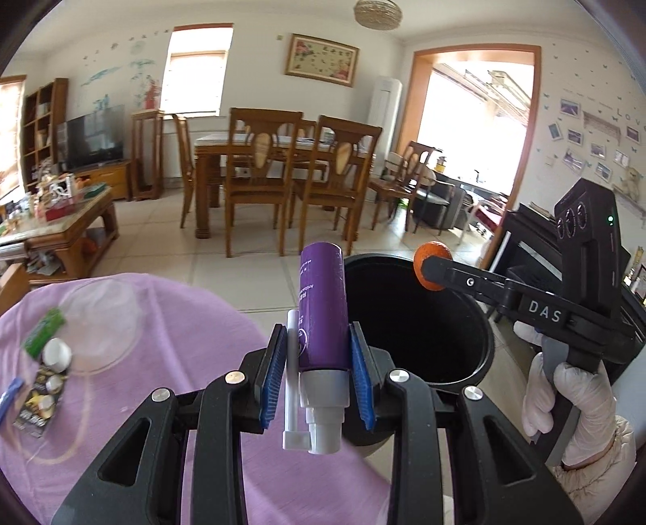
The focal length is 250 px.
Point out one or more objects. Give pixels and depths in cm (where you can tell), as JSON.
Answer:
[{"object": "purple pump bottle", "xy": [321, 310], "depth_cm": 11.6}, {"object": "dark wrapper", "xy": [38, 404]}, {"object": "white cap", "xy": [57, 354]}, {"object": "black trash bin", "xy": [481, 363], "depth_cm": 27.8}, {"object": "coffee table", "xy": [60, 227]}, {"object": "green gum pack", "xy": [43, 332]}]

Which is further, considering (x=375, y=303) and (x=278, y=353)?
(x=375, y=303)

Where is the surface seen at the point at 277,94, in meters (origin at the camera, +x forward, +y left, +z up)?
(2.753, 0.551, 2.383)

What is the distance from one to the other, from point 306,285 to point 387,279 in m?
0.357

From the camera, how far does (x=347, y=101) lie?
3.050m

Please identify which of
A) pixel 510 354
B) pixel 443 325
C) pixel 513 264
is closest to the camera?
pixel 443 325

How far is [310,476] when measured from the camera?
0.144 metres

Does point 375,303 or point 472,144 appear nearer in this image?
point 375,303

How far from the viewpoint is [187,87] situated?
2307mm

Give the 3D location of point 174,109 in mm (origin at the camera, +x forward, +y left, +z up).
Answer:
(2419, 1927, 2153)

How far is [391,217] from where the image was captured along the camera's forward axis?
314.0 centimetres

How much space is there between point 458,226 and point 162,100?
15.093 ft

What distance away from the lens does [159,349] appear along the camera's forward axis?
0.213 metres

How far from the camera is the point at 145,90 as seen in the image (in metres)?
2.018

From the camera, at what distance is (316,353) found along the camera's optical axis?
0.342 ft

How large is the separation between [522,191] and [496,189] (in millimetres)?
2468

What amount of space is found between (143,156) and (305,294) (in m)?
3.486

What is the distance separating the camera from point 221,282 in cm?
148.3
